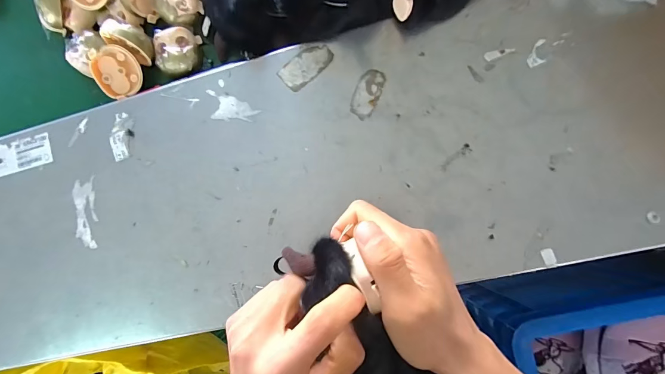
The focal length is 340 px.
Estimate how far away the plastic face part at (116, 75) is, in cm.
35.7
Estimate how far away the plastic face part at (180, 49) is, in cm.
34.5
